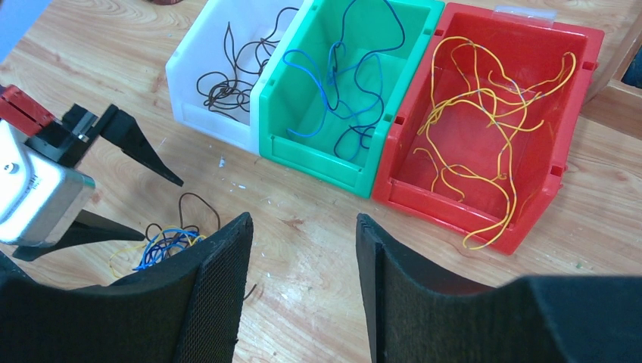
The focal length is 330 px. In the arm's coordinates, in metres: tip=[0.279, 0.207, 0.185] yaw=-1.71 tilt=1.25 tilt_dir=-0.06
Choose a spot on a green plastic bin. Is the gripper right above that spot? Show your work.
Green plastic bin: at (291, 110)
Going straight down, the gripper lands at: (351, 265)
Error right in the image ≈ -0.052 m
Error up in the image ≈ 0.150 m
Image right, in the arm's axes = (cos(yaw), sin(yaw)) = (cos(-1.71), sin(-1.71)) = (-0.139, -0.990)
Image up, in the arm's axes = (-sin(yaw), cos(yaw)) = (0.990, -0.139)
Move = error right × image right + error up × image up = -0.052 × (-0.139, -0.990) + 0.150 × (0.990, -0.139) = (0.156, 0.031) m
Target = tip + move = (0.279, 0.207) + (0.156, 0.031) = (0.435, 0.238) m
Length of the move = √(0.156² + 0.031²) = 0.159 m
Lined up (within 0.02 m)? 0.159 ≥ 0.02, so no
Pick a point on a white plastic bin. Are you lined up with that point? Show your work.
White plastic bin: at (197, 58)
Going straight down, the gripper lands at: (351, 265)
Error right in the image ≈ -0.156 m
Error up in the image ≈ 0.217 m
Image right, in the arm's axes = (cos(yaw), sin(yaw)) = (cos(-1.71), sin(-1.71)) = (-0.139, -0.990)
Image up, in the arm's axes = (-sin(yaw), cos(yaw)) = (0.990, -0.139)
Move = error right × image right + error up × image up = -0.156 × (-0.139, -0.990) + 0.217 × (0.990, -0.139) = (0.237, 0.124) m
Target = tip + move = (0.279, 0.207) + (0.237, 0.124) = (0.516, 0.331) m
Length of the move = √(0.237² + 0.124²) = 0.267 m
Lined up (within 0.02 m)? 0.267 ≥ 0.02, so no
